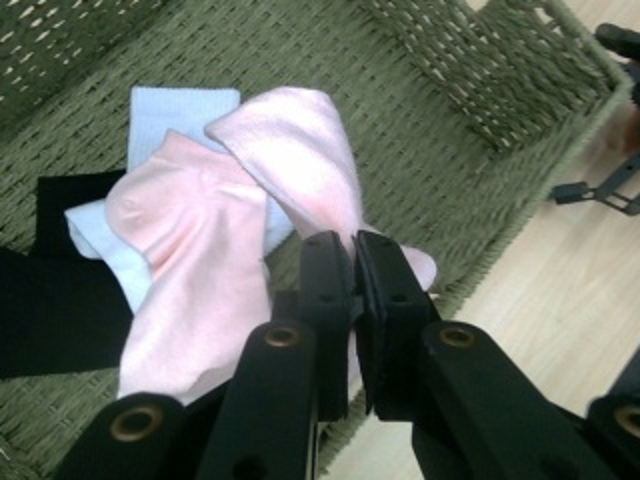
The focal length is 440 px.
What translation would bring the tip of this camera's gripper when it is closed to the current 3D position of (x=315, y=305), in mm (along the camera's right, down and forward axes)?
(-6, 5, -33)

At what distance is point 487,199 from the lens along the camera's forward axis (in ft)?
0.900

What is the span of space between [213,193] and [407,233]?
0.469 feet

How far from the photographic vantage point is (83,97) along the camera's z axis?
0.900 ft

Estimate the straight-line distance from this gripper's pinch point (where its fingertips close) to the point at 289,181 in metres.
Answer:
0.032

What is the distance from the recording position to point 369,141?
31.8 cm

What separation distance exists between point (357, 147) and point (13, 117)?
225 millimetres

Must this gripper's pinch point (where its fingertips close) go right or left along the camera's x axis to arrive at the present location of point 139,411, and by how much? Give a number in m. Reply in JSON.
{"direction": "left", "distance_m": 0.030}

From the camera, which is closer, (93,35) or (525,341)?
(93,35)

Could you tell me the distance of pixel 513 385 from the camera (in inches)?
2.43

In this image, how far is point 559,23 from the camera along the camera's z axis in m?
0.233

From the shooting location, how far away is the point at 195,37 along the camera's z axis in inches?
11.64

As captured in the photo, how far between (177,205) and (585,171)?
0.322 meters

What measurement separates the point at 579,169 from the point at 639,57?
89mm

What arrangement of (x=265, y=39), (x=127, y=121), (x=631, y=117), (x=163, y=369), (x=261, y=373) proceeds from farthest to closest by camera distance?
(x=631, y=117) > (x=265, y=39) > (x=127, y=121) > (x=163, y=369) > (x=261, y=373)

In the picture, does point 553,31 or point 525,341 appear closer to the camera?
point 553,31

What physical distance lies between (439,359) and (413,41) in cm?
30.3

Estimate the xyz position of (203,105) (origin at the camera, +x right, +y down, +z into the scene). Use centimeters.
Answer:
(-7.6, -8.8, 27.9)

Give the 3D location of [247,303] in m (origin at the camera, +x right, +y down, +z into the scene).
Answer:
(-0.042, 0.036, 0.245)

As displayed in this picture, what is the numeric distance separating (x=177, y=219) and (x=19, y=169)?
4.35 inches

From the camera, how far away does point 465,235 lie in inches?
10.04

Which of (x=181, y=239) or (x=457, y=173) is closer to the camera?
(x=181, y=239)

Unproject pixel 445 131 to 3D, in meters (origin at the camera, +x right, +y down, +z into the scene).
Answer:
(0.094, -0.083, 0.332)

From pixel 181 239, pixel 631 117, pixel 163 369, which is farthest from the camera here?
pixel 631 117

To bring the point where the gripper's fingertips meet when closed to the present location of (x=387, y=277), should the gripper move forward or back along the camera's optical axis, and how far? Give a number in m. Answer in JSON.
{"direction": "back", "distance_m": 0.023}

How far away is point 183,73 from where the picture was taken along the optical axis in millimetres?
291

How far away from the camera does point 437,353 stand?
0.227 feet
